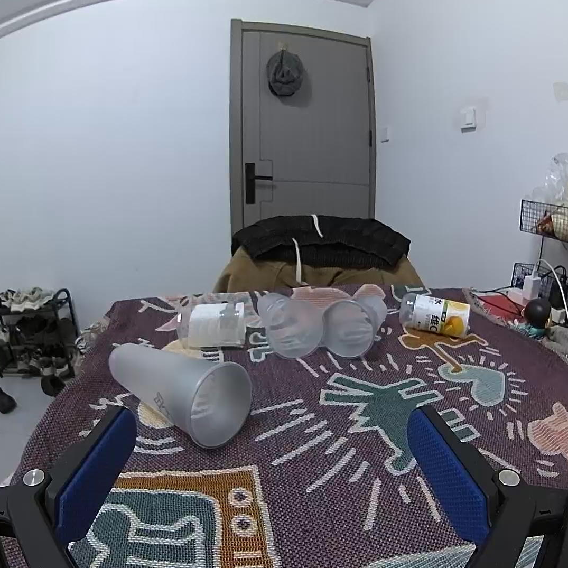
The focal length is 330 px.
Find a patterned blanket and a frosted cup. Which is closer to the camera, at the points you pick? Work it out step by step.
Patterned blanket: at (312, 523), depth ≈ 21.7 cm
Frosted cup: at (291, 323), depth ≈ 47.4 cm
Depths: 21.7 < 47.4
Closer: patterned blanket
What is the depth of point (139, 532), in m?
0.20
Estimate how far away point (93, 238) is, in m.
1.65
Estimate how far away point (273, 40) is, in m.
1.41
